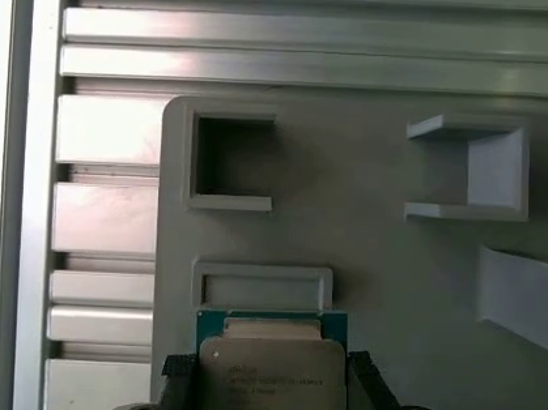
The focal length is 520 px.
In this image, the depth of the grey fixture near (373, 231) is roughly 231 mm.
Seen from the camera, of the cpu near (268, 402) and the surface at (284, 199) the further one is the surface at (284, 199).
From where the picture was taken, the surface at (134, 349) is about 234 mm away.
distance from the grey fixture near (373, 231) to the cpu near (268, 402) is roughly 101 mm
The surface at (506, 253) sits 220 mm from the camera.
